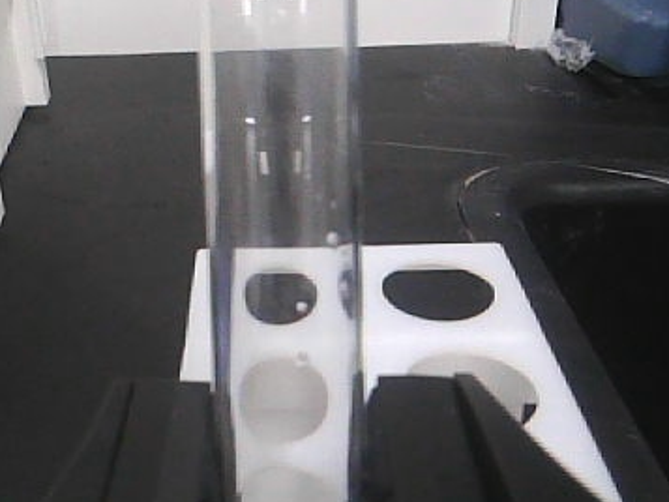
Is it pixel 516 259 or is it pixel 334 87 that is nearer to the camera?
pixel 334 87

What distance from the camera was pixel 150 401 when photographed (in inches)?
4.13

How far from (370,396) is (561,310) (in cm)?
25.9

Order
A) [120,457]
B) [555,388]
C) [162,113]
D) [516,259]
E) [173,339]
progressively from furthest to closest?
[162,113] > [516,259] > [173,339] > [555,388] > [120,457]

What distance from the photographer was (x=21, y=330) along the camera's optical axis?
0.34 meters

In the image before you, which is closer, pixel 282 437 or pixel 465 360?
pixel 282 437

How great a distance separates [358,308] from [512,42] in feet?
1.74

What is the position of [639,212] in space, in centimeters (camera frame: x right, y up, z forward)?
(14.1, 1.8, 44.0)

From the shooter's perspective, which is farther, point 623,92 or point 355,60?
point 623,92

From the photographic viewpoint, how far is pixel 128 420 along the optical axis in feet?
0.33

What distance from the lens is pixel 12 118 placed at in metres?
0.47

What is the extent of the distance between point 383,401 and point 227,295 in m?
0.02

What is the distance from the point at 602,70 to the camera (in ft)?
1.80

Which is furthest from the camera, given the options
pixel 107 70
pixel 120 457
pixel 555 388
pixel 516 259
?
pixel 107 70

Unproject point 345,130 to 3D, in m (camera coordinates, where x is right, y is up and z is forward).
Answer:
(0.001, 0.013, 0.098)

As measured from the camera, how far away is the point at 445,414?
106 mm

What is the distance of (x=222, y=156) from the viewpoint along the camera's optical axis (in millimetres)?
98

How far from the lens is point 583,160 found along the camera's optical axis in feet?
1.52

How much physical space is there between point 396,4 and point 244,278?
520 millimetres

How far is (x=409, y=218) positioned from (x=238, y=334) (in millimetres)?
313

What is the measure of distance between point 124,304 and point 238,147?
0.27 meters

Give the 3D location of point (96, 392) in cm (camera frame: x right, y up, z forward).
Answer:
(-7.9, -4.7, 31.2)

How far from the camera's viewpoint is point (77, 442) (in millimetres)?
292
